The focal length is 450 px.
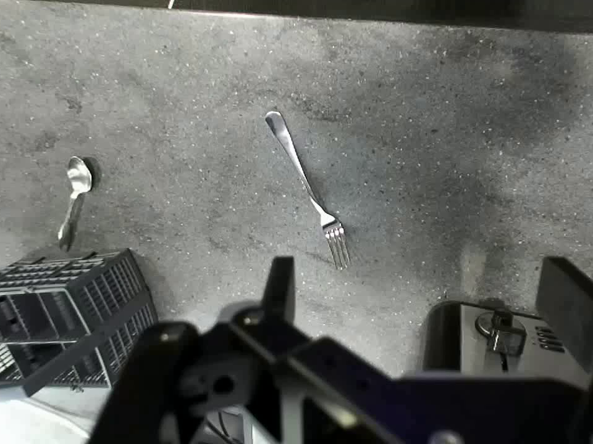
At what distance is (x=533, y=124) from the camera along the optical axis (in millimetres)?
423

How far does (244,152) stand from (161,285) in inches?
9.70

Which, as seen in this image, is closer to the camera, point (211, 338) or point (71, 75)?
point (211, 338)

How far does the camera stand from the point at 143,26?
19.31 inches

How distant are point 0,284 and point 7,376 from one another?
16.9cm

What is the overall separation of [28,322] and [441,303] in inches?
20.14

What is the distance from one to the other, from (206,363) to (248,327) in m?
0.013

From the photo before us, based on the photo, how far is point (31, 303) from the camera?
59.7cm

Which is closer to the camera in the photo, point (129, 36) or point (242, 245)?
point (129, 36)

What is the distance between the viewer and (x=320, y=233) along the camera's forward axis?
0.547 metres

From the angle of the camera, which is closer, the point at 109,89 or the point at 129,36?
the point at 129,36

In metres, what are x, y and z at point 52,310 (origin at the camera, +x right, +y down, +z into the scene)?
(-0.297, 0.109, 0.580)

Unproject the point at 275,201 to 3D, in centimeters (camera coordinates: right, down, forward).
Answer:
(-2.4, -2.4, 54.1)

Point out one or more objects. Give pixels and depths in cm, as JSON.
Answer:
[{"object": "toaster", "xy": [468, 351], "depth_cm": 42.7}]

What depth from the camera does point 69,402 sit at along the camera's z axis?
83.8 centimetres

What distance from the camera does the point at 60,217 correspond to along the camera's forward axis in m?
0.644

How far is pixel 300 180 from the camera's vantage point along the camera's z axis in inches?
20.55

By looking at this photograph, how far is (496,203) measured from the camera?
18.42 inches
